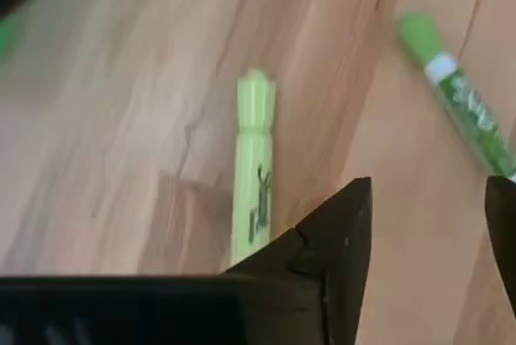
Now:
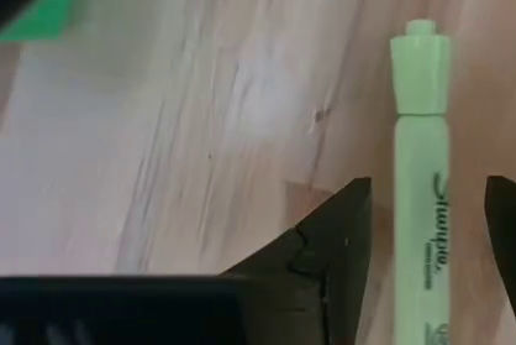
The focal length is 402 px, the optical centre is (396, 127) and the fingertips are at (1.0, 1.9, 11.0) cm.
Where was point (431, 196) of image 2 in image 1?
[257, 182]
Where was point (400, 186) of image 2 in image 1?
[238, 176]
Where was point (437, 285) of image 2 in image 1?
[257, 240]
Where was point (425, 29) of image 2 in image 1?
[259, 75]
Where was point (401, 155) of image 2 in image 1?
[240, 156]
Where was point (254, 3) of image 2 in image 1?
[146, 53]
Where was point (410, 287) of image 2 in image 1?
[240, 242]
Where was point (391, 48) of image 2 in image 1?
[238, 86]
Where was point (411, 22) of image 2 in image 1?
[251, 69]
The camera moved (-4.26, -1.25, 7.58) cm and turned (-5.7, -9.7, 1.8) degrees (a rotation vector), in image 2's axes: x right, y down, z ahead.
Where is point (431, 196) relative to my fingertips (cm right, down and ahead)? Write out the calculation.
In image 1: (257, 182)
Lens distortion: small
With the camera's turn undone = (257, 182) rotated by (5.7, 9.7, -1.8) degrees = (332, 143)
Shift in x = 332 − 431 = -99 px
Pixels from centre = 332 − 396 = -64 px
Depth = (focal length × move right − pixels from centre × move ahead) ÷ shift = (402 × (-4.26) − (-64) × 7.58) ÷ (-99) = (-1712.52 − (-485.12)) ÷ (-99) = -1227.4 ÷ (-99) = 12.4 cm
Right of the camera = (x − centre x) × depth ÷ focal length = (431 − 396) × 12.4 ÷ 402 = 1.1 cm
Down from the camera = (y − centre y) × depth ÷ focal length = (196 − 127) × 12.4 ÷ 402 = 2.1 cm
From the fingertips = (right, down, depth) − fingertips = (1.1, 2.1, 12.4) − (1.0, 1.9, 11.0) = (0.1, 0.2, 1.4) cm
If I closed now, would that point be between the fingertips? maybe
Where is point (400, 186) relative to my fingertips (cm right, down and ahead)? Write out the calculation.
In image 1: (238, 176)
Lens distortion: small
With the camera's turn undone = (238, 176) rotated by (5.7, 9.7, -1.8) degrees = (314, 138)
Shift in x = 314 − 400 = -86 px
Pixels from centre = 314 − 396 = -82 px
Depth = (focal length × move right − pixels from centre × move ahead) ÷ shift = (402 × (-4.26) − (-82) × 7.58) ÷ (-86) = (-1712.52 − (-621.56)) ÷ (-86) = -1090.96 ÷ (-86) = 12.7 cm
Right of the camera = (x − centre x) × depth ÷ focal length = (400 − 396) × 12.7 ÷ 402 = 0.1 cm
Down from the camera = (y − centre y) × depth ÷ focal length = (186 − 127) × 12.7 ÷ 402 = 1.9 cm
From the fingertips = (right, down, depth) − fingertips = (0.1, 1.9, 12.7) − (1.0, 1.9, 11.0) = (-0.9, 0.0, 1.7) cm
If I closed now, would that point be between the fingertips? no
